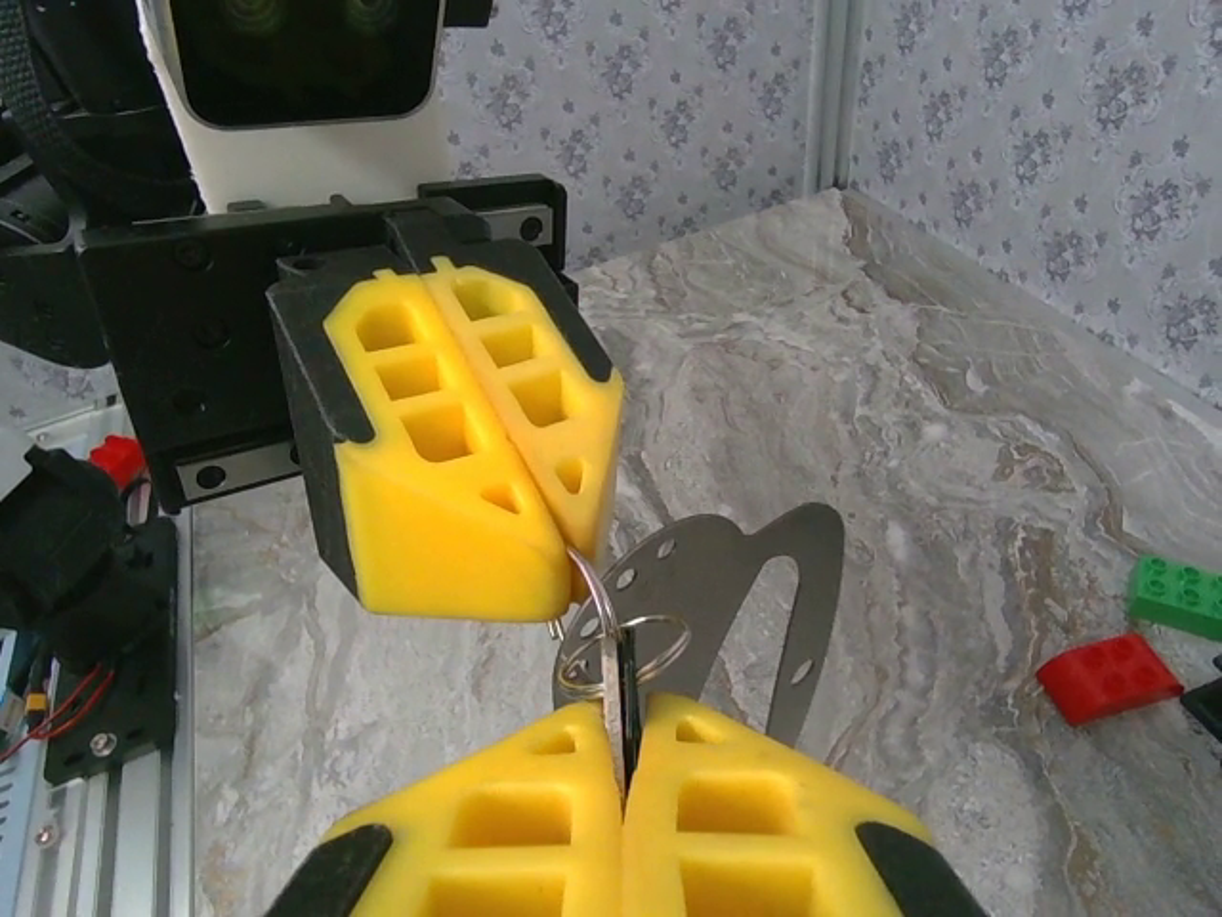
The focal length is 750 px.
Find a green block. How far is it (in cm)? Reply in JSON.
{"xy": [1175, 593], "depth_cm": 41.3}
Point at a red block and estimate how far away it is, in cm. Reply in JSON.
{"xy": [1108, 679], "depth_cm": 38.3}
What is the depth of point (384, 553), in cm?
11.5
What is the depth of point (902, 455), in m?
0.537
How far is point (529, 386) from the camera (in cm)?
12.6
